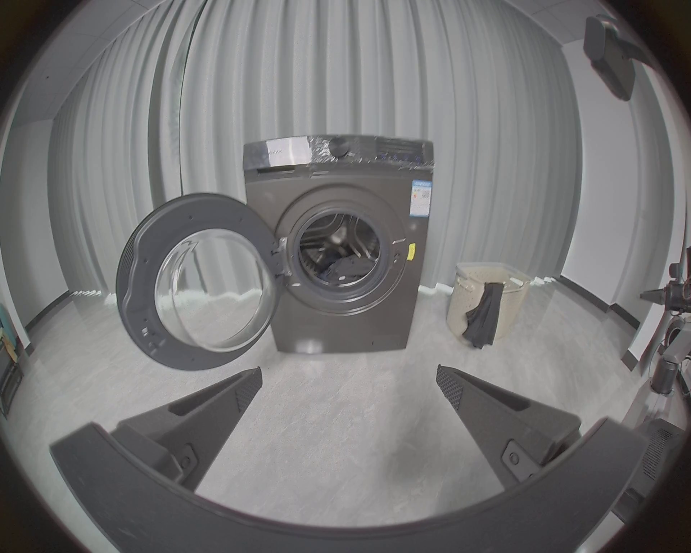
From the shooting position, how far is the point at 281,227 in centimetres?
57.2

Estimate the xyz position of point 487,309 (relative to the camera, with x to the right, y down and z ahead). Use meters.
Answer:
(0.587, 0.139, 0.646)

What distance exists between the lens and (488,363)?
680 millimetres

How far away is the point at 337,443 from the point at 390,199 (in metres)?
0.773

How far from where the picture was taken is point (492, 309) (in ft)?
2.092

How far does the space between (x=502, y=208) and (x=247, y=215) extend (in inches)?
63.51

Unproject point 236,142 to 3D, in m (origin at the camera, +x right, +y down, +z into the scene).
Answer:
(-0.628, -0.775, 0.840)

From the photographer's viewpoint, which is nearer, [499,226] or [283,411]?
[283,411]

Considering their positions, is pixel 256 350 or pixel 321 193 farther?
pixel 256 350

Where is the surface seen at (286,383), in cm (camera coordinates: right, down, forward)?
(-23.3, 42.9, 66.0)

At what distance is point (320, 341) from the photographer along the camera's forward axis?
0.760m

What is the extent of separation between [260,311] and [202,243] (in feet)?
0.814

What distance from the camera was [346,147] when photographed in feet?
1.494

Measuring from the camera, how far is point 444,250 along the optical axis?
4.107 feet

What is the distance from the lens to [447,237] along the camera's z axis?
1.207m

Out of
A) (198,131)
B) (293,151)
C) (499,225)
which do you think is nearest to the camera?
(293,151)

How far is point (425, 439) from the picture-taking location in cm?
44.5

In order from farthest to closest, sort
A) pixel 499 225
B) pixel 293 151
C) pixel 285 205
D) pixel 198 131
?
pixel 499 225
pixel 198 131
pixel 285 205
pixel 293 151

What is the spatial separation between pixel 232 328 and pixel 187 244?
25.5 centimetres

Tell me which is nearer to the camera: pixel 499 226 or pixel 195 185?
pixel 195 185

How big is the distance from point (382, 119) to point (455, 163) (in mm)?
545

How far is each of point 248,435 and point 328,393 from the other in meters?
0.320

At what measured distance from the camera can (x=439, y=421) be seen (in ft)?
1.620
